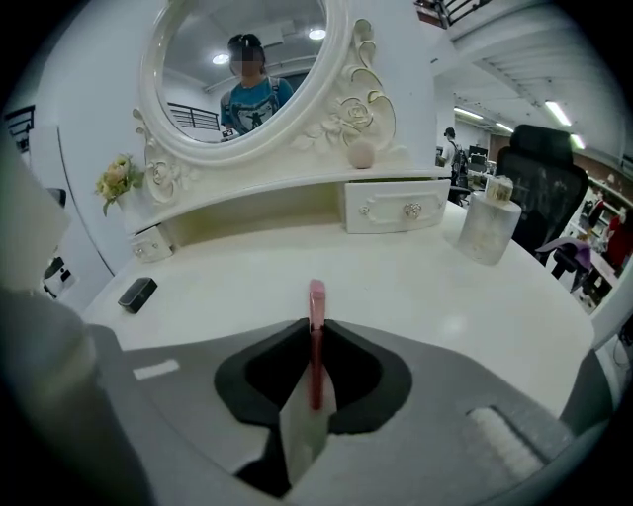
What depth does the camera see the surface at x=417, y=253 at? about 16.8 centimetres
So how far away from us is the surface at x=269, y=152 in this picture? about 27.1 centimetres
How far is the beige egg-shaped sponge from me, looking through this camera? about 18.3 centimetres
